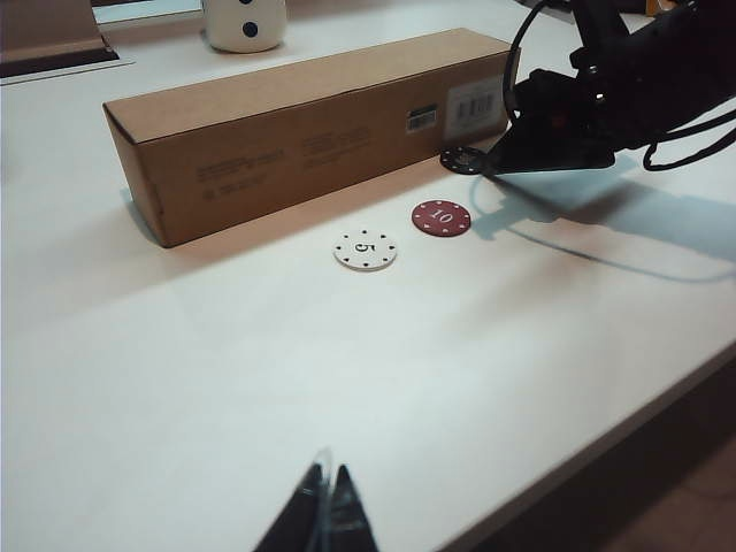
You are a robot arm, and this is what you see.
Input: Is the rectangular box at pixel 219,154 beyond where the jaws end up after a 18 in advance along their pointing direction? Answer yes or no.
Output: no
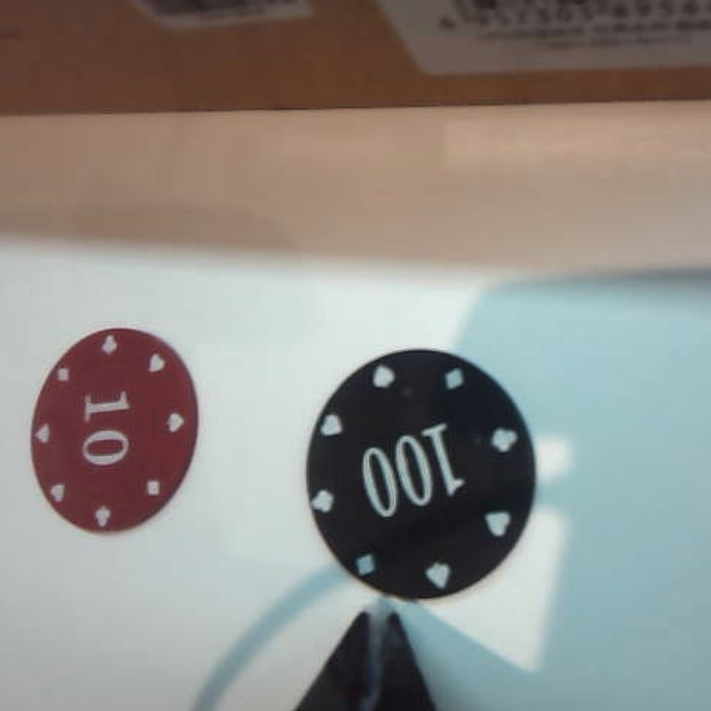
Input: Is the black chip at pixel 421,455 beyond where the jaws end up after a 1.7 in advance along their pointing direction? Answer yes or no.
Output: no
